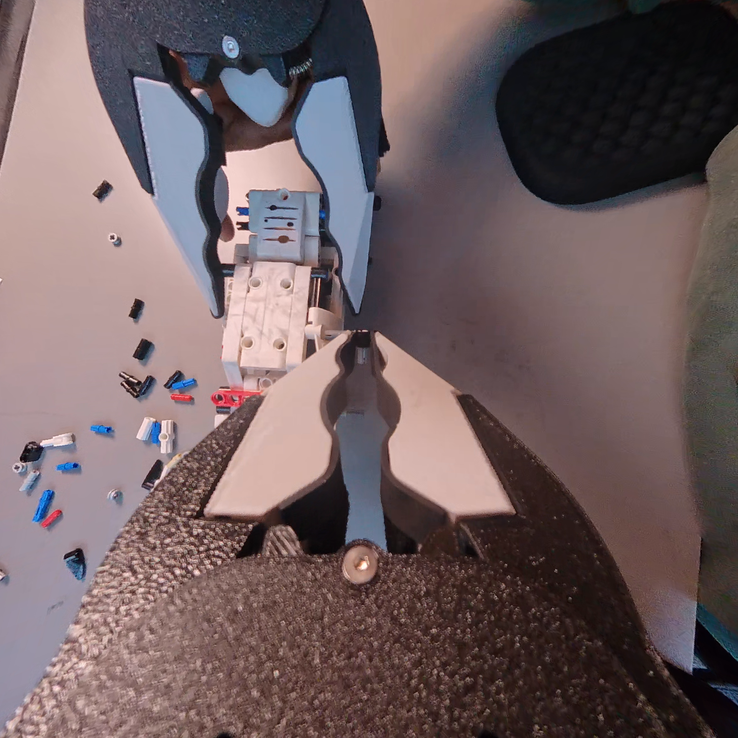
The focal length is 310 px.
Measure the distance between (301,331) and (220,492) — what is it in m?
0.100

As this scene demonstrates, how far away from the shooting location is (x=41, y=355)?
24.7 centimetres

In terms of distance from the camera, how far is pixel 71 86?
10.28 inches

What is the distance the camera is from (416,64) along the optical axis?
25.3cm

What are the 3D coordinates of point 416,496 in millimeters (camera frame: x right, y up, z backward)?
(10, -28, -68)

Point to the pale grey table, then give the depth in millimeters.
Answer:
[519, 319], 237 millimeters

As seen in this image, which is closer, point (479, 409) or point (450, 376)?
point (479, 409)

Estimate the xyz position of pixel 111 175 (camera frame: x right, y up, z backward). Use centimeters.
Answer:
(-21.2, 15.9, -25.5)

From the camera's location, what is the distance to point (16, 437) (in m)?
0.243

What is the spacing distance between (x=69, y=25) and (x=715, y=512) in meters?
0.624

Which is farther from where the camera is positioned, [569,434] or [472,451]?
[569,434]

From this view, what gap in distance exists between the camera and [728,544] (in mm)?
199

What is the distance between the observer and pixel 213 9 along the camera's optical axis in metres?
0.105

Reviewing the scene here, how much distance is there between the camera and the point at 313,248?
17.0 cm

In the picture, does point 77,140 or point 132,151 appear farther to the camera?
point 77,140

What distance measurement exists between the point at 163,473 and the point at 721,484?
0.384 m

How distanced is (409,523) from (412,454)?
1.6 centimetres

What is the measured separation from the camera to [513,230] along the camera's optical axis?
0.242 metres
